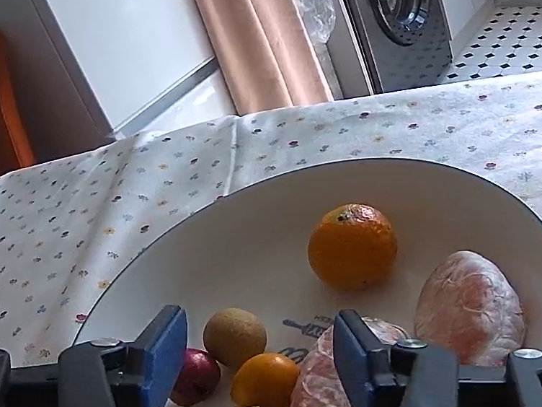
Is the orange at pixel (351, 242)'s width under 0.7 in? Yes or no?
No.
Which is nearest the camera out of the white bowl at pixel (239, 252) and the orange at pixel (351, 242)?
The orange.
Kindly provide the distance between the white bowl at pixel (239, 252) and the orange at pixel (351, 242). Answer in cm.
6.5 cm.
